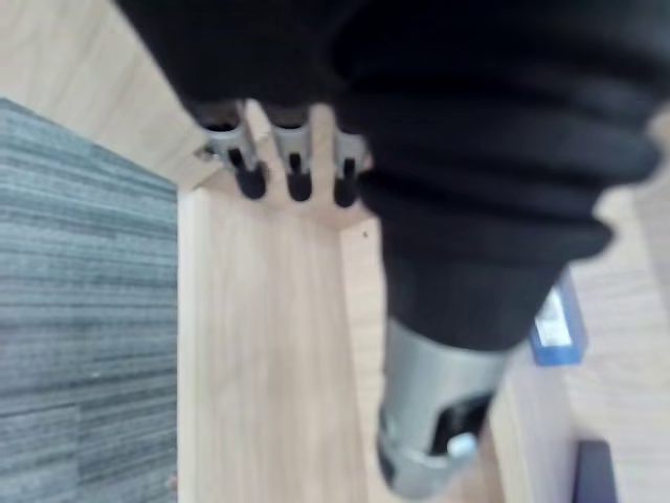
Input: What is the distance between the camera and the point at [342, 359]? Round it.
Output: Approx. 26 inches.
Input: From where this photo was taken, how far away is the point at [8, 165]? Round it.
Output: Approx. 15 inches.
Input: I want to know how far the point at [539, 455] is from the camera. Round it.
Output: Approx. 9 inches.
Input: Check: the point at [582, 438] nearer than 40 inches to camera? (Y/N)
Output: Y.
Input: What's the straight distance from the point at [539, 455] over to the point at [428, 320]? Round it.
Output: Approx. 10 inches.
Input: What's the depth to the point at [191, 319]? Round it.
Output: Approx. 18 inches.
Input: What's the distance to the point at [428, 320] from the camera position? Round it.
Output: Approx. 2 inches.
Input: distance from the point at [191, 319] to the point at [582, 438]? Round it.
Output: Approx. 23 inches.
